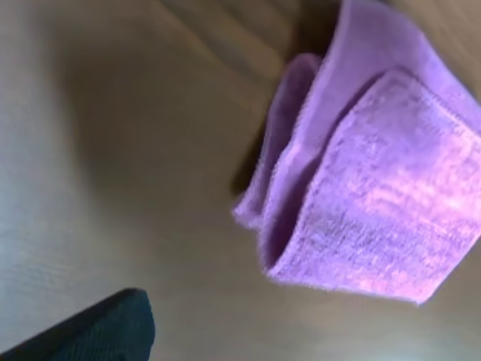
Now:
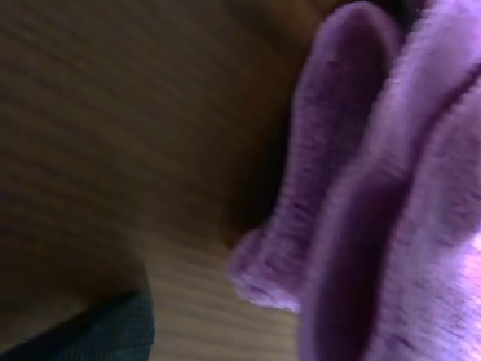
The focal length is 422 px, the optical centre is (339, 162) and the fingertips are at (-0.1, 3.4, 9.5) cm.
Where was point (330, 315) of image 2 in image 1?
[278, 228]
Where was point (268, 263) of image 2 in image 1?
[249, 205]
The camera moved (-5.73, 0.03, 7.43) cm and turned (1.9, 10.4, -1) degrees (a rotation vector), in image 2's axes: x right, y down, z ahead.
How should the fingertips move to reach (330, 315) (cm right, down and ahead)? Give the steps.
Same point in image 1: (278, 228)
Lens distortion: small
Corrected for the turn = (278, 228) rotated by (-1.9, -10.4, 1) degrees = (195, 244)
Disparity in x = 195 - 330 = -135 px
Pixels from centre = 195 - 339 = -144 px
Depth = (focal length * move right - pixels from centre * move ahead) / disparity = (422 * (-5.73) - (-144) * 7.43) / (-135) = (-2418.06 - (-1069.92)) / (-135) = -1348.14 / (-135) = 10.0 cm
Right of the camera = (x - centre x) * depth / focal length = (330 - 339) * 10.0 / 422 = -0.2 cm
Down from the camera = (y - centre y) * depth / focal length = (315 - 162) * 10.0 / 422 = 3.6 cm
From the fingertips = (right, down, depth) - fingertips = (-0.2, 3.6, 10.0) - (-0.1, 3.4, 9.5) = (-0.1, 0.2, 0.5) cm
Is that point where the fingertips would close? yes
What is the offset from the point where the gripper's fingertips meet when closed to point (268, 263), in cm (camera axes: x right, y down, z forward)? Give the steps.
Same point in image 1: (249, 205)
Lens distortion: small
Corrected for the turn = (249, 205) rotated by (-1.9, -10.4, 1) degrees = (163, 220)
Disparity in x = 163 - 268 = -105 px
Pixels from centre = 163 - 339 = -176 px
Depth = (focal length * move right - pixels from centre * move ahead) / disparity = (422 * (-5.73) - (-176) * 7.43) / (-105) = (-2418.06 - (-1307.68)) / (-105) = -1110.38 / (-105) = 10.6 cm
Right of the camera = (x - centre x) * depth / focal length = (268 - 339) * 10.6 / 422 = -1.8 cm
Down from the camera = (y - centre y) * depth / focal length = (263 - 162) * 10.6 / 422 = 2.5 cm
From the fingertips = (right, down, depth) - fingertips = (-1.8, 2.5, 10.6) - (-0.1, 3.4, 9.5) = (-1.7, -0.9, 1.1) cm
Is that point where the fingertips would close? maybe
